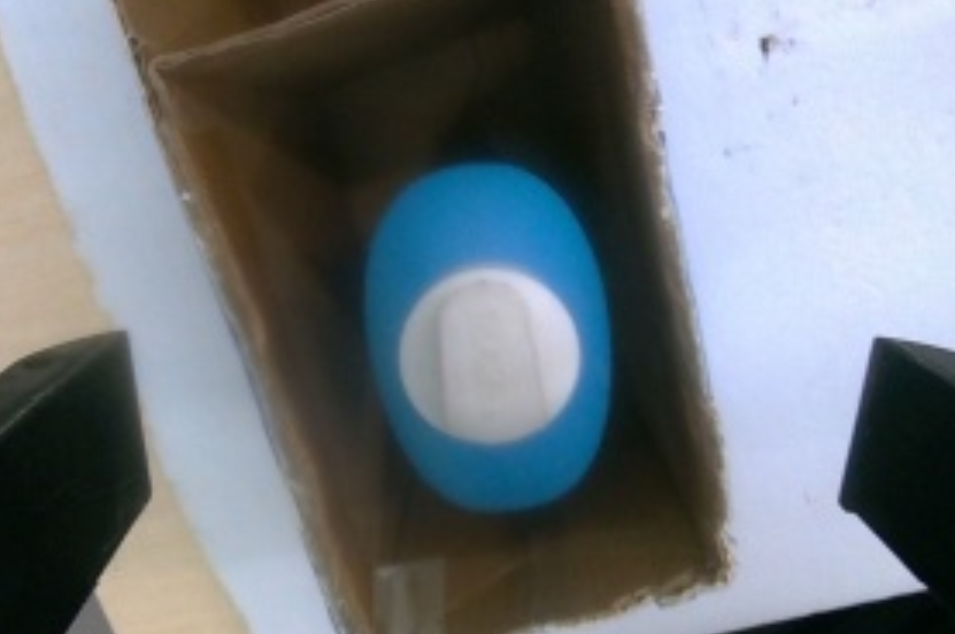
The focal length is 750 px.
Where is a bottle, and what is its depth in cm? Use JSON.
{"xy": [487, 425], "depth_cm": 13.4}
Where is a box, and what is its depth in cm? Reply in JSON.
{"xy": [670, 353], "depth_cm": 17.2}
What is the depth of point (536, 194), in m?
0.155
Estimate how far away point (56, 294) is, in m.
0.361
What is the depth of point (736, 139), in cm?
30.1
